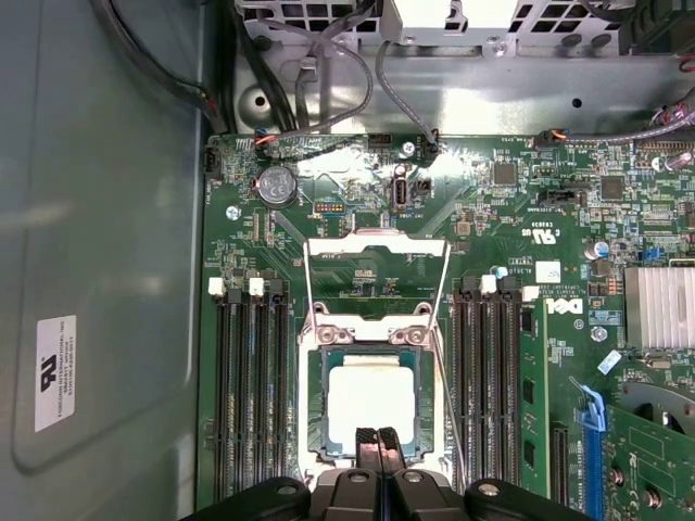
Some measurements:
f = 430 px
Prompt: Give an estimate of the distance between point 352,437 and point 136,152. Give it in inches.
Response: 6.4

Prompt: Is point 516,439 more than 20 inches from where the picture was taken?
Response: Nope.

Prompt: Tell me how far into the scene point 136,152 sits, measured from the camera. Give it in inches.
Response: 6.5

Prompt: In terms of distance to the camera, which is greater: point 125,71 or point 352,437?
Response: point 352,437

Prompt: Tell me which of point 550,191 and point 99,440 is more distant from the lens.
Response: point 550,191

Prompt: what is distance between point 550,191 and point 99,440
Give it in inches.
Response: 8.9

